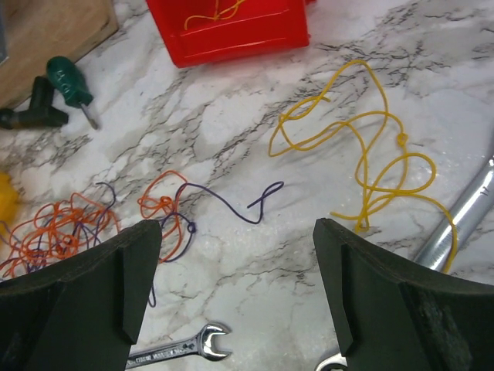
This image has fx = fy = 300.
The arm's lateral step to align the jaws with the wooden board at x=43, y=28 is 0.252 m to the left.
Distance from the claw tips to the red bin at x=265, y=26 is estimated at 0.158 m.
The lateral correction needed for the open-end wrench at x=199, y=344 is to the left.
